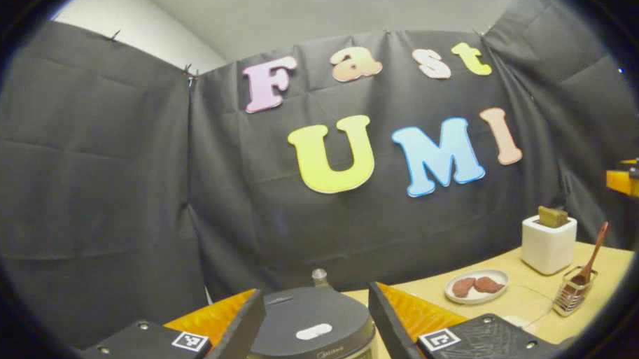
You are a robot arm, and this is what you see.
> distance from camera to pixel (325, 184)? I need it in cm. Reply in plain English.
Looks like 88.5 centimetres.
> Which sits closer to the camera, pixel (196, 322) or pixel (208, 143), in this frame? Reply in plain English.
Pixel (196, 322) is closest.
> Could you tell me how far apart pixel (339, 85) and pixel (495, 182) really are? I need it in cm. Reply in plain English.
Roughly 87.4 centimetres.
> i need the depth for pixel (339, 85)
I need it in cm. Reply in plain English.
The camera is 95.1 centimetres from pixel (339, 85).
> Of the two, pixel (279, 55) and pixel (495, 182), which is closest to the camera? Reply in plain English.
Pixel (495, 182).
